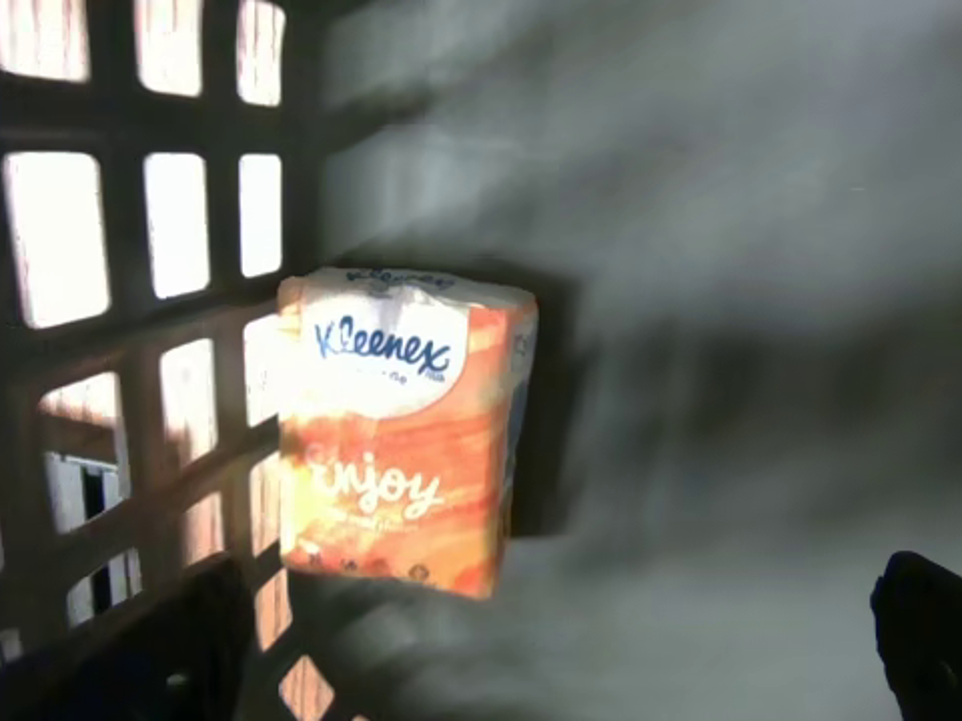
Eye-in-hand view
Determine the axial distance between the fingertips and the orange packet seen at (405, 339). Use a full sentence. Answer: The approach-axis offset between the TCP and the orange packet seen at (405, 339) is 53 mm.
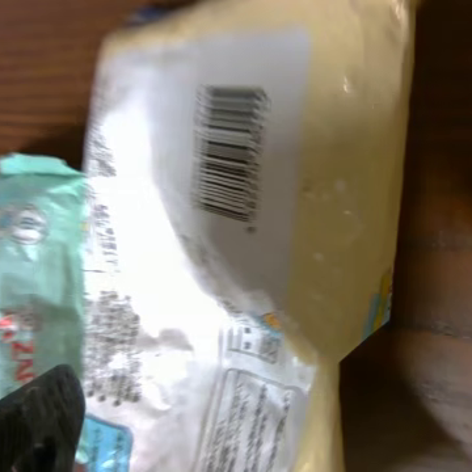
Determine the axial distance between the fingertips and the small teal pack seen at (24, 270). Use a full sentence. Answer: The approach-axis offset between the TCP and the small teal pack seen at (24, 270) is 59 mm.
